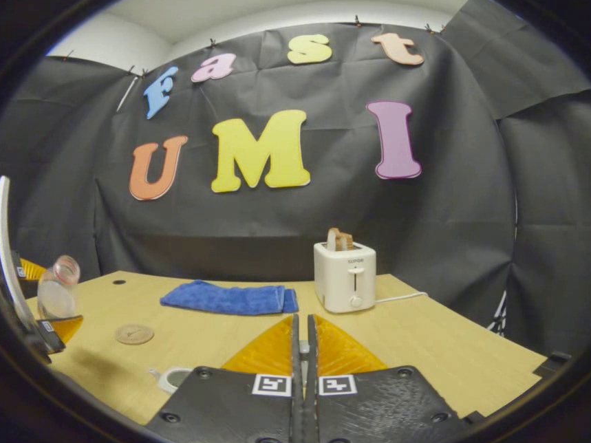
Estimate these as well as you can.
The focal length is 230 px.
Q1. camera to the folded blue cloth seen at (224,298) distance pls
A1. Looks like 56.8 cm.

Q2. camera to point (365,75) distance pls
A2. Looks like 64.8 cm.

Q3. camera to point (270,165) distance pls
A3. Looks like 73.7 cm.

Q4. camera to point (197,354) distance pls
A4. Looks like 30.2 cm.

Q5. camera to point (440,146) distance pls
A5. Looks like 60.3 cm.

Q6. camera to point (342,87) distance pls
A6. Looks like 67.7 cm.

